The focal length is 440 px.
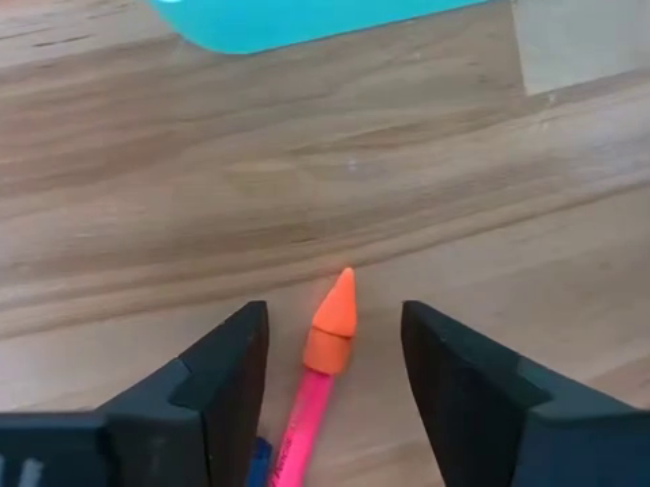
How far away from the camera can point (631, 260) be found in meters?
0.121

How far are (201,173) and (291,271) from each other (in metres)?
0.032

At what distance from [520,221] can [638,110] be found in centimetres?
4.2

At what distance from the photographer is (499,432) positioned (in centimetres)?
6.7

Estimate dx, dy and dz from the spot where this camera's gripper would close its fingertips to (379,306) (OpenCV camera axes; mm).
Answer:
(10, -3, 2)

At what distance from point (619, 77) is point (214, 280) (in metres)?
0.114

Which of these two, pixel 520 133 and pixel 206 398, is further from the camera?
pixel 520 133

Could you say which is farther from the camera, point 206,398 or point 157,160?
point 157,160

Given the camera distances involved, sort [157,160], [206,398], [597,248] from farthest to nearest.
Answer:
1. [597,248]
2. [157,160]
3. [206,398]

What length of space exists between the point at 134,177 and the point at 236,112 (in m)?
0.028

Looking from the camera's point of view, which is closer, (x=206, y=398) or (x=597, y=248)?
(x=206, y=398)

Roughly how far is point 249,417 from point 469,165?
0.256ft

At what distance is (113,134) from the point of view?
0.096 metres

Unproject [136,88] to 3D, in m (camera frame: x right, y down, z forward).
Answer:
(-0.043, -0.035, 0.096)

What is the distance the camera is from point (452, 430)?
0.267 ft

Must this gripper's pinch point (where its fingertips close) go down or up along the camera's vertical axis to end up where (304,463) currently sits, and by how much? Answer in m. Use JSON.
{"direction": "down", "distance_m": 0.037}

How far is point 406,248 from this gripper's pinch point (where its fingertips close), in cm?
2.4

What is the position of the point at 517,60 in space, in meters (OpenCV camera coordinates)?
(0.047, -0.045, 0.110)

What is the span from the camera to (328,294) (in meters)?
0.108

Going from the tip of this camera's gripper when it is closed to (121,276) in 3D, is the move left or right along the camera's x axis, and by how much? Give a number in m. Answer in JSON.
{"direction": "left", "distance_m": 0.052}

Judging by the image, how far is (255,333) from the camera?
0.277 ft

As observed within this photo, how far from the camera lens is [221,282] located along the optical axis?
0.341 feet

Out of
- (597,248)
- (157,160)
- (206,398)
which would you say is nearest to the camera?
(206,398)

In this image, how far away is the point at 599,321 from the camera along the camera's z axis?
12.2 cm

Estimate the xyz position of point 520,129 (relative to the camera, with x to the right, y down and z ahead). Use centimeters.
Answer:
(4.9, -2.9, 11.2)

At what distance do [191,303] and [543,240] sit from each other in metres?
0.091

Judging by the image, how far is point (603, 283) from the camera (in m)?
0.121
